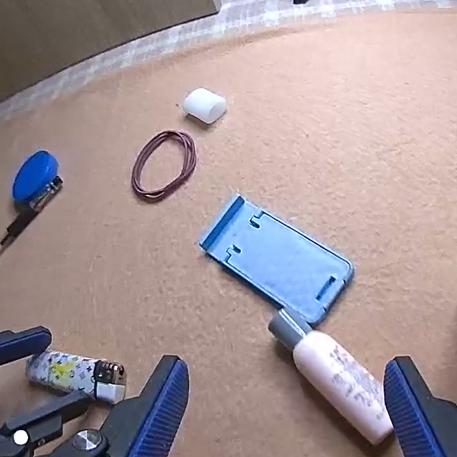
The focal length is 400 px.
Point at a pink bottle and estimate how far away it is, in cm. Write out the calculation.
Location: (337, 383)
Edges: (316, 391), (351, 355)
Span in pixels = √((351 - 316)² + (391 - 355)²) = 50 px
Physical span ≈ 2.1 cm
Distance = focal length · physical span / span in pixels = 400 · 2.1 / 50 = 16.8 cm
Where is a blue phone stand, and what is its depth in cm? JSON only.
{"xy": [275, 258], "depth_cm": 19.8}
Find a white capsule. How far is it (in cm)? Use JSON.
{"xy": [204, 104], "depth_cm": 24.7}
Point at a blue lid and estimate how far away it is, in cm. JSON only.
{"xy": [34, 175], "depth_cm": 27.5}
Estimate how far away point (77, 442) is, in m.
0.071
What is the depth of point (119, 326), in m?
0.213
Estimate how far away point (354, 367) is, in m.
0.158
